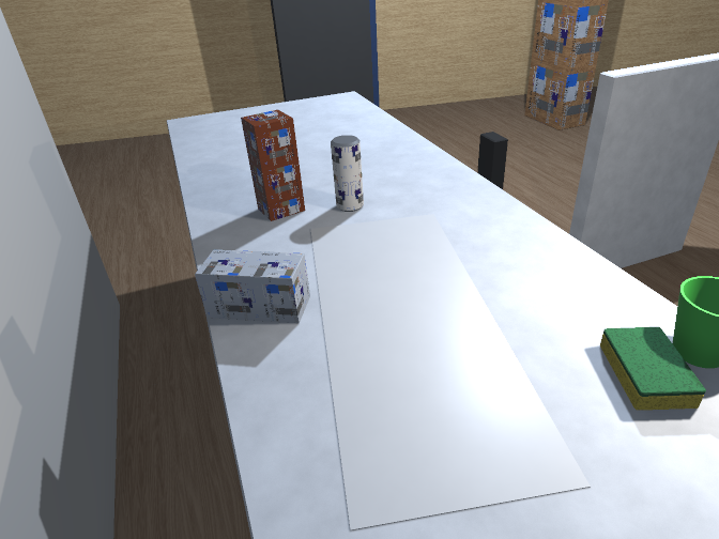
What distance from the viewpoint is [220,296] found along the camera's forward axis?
70.3cm

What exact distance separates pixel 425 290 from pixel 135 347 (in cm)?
118.9

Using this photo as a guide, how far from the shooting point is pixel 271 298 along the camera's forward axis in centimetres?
69.0

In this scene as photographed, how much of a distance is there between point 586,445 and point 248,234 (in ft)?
2.099

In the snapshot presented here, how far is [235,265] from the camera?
699 millimetres

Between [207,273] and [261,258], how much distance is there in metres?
0.075

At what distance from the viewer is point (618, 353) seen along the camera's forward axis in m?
0.583

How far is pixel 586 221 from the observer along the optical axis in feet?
5.304

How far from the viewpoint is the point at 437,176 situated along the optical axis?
108.8cm

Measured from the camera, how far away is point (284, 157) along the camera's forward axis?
36.07 inches

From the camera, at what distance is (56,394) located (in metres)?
0.985

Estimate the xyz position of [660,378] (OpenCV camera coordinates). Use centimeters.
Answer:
(32.4, 11.7, 54.9)

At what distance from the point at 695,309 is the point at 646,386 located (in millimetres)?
105

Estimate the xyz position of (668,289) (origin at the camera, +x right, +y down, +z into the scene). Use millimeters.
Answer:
(1025, 66, 1691)

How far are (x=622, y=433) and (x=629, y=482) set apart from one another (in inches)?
2.29

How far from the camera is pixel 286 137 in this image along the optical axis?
2.954ft

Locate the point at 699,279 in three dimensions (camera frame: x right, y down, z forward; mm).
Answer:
(402, 12, 602)

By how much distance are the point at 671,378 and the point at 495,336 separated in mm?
198
